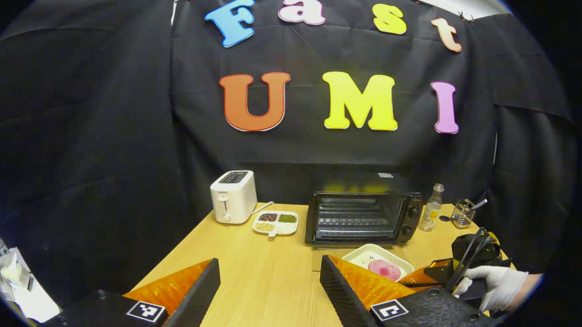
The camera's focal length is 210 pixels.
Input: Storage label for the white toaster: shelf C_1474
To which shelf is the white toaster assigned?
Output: Shelf C_1474
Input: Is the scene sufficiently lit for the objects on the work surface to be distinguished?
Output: Yes, the work surface is brightly lit and the objects on it can be distinguished.
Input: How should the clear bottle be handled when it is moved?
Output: Grip it gently and keep it upright.
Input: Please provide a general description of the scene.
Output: A wooden table stands before a black backdrop decorated with large colourful letters. On the table are a white toaster, a black toaster oven, light-coloured food trays and a clear bottle. A gloved hand is visible at the right, and the jaws of a gripper extend into the foreground.
Input: Is the white toaster @ column 233, row 196 located more distant from the camera compared to the table @ column 261, row 320?
Output: yes
